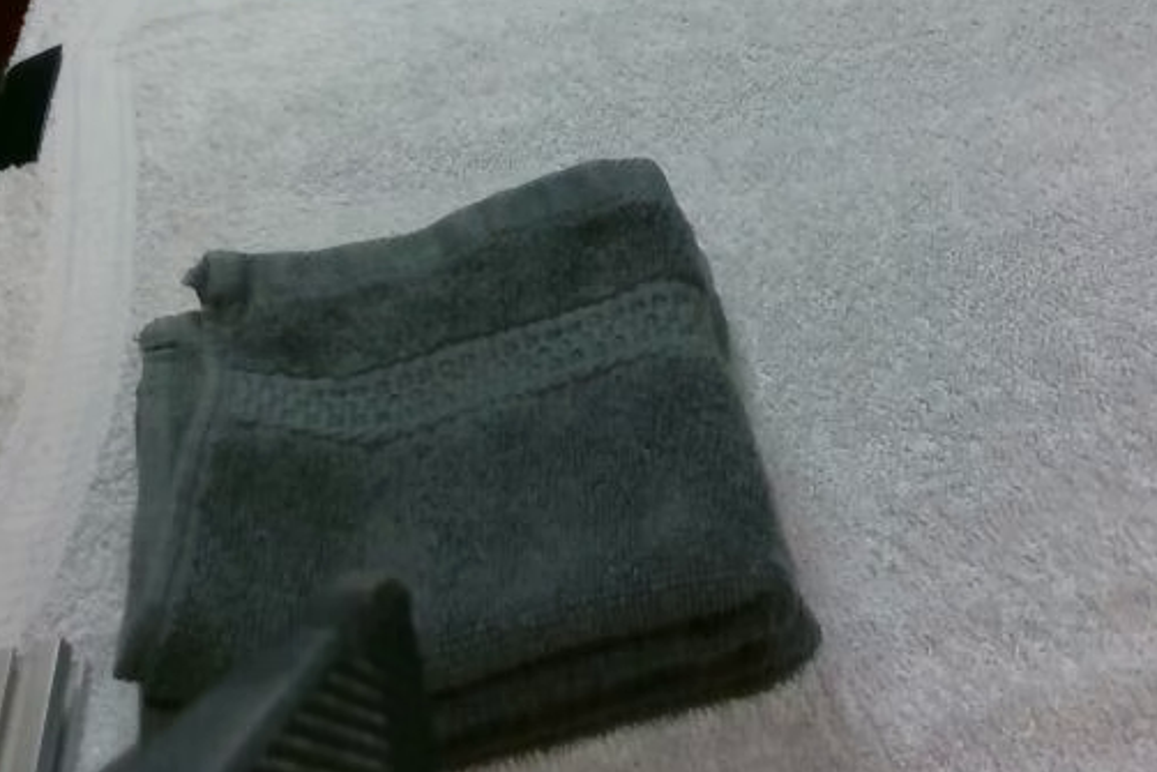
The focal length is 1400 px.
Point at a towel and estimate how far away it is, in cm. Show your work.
Pixel: (482, 409)
Edges: (131, 557), (743, 412)
Size in pixels = sqrt((743 - 131)^2 + (557 - 412)^2) = 629 px
Actual size: about 14.4 cm
Distance from the camera = focal length * actual size / size in pixels = 1400 * 14.4 / 629 = 32.1 cm
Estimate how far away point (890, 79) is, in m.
0.50
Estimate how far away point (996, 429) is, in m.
0.39
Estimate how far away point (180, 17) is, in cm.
56.8
